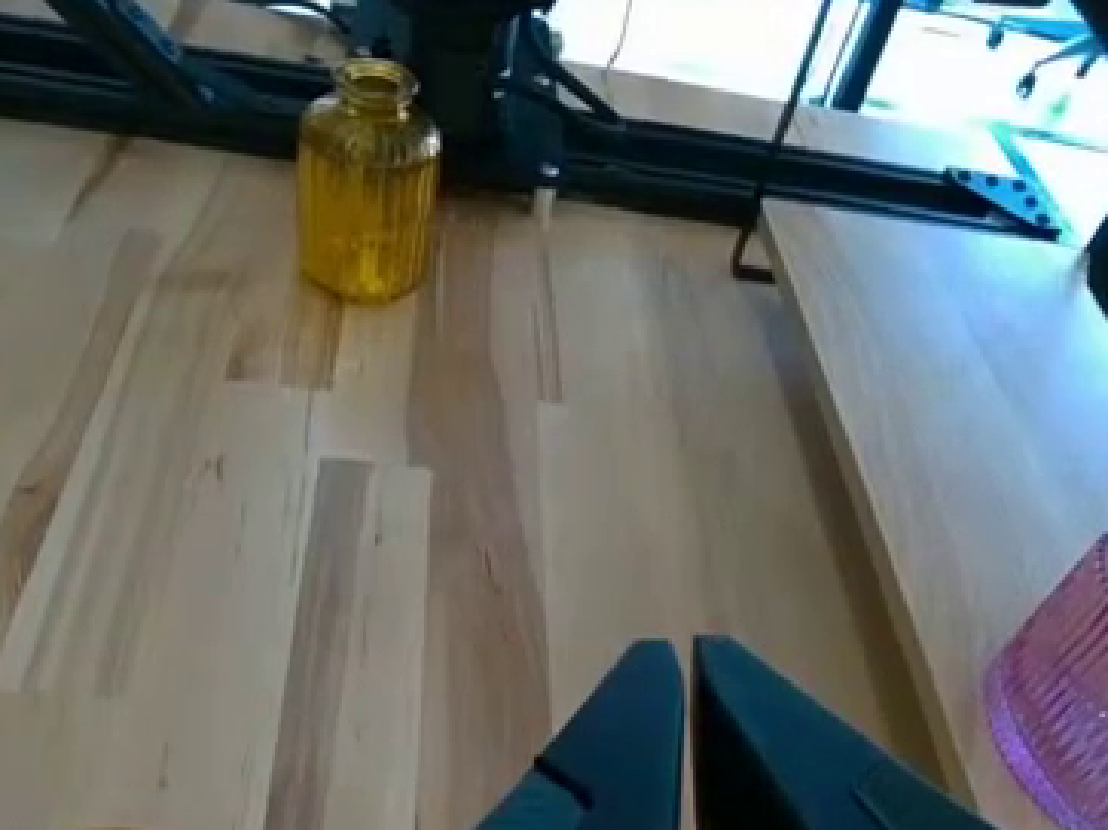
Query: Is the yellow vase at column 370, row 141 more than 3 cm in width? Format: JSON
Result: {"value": true}
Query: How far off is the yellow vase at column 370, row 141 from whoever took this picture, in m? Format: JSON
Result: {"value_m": 0.416}
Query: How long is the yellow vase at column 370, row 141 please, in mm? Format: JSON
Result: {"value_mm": 102}
